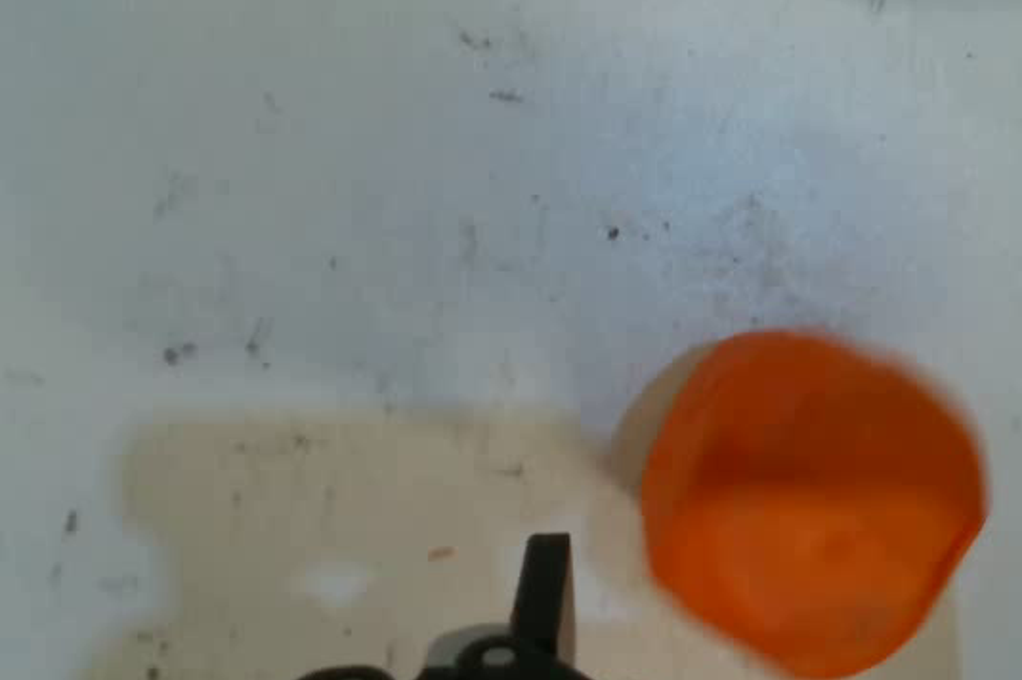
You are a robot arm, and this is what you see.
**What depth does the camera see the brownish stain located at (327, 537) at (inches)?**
9.7 inches

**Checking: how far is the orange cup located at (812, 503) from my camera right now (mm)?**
213 millimetres

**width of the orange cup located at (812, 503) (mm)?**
65 millimetres

